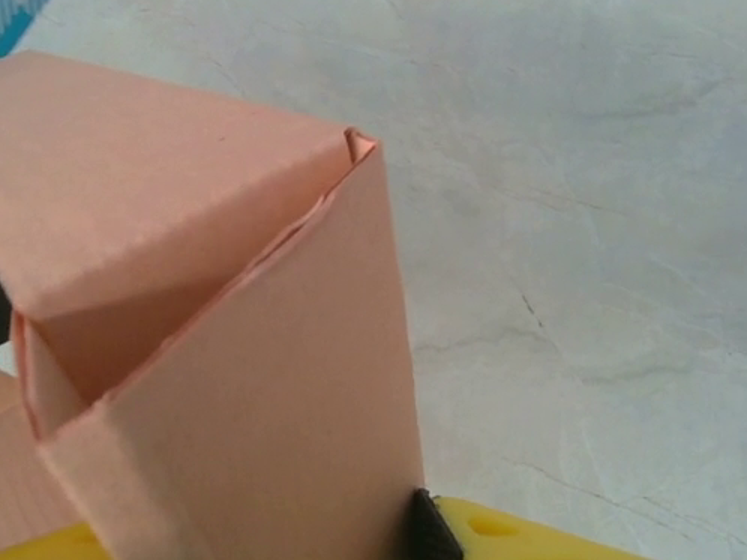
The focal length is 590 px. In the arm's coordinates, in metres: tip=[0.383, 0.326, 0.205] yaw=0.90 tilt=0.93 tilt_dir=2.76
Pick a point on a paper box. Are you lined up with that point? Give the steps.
Paper box: at (185, 243)
Where the gripper would land, going straight down: (296, 529)
Offset right in the picture ≈ 0.007 m (measured parallel to the ground, though from here the point appears left of the landing spot)
Offset up in the picture ≈ 0.025 m
Picture right, in the arm's axes = (cos(yaw), sin(yaw)) = (cos(0.90), sin(0.90)) = (0.622, 0.783)
Picture up, in the arm's axes = (-sin(yaw), cos(yaw)) = (-0.783, 0.622)
Move = offset right × picture right + offset up × picture up = 0.007 × (0.622, 0.783) + 0.025 × (-0.783, 0.622) = (-0.015, 0.021) m
Goal = tip + move = (0.383, 0.326) + (-0.015, 0.021) = (0.368, 0.347) m
Length of the move = √((-0.015)² + 0.021²) = 0.026 m
Lined up (within 0.02 m)? 0.026 ≥ 0.02, so no
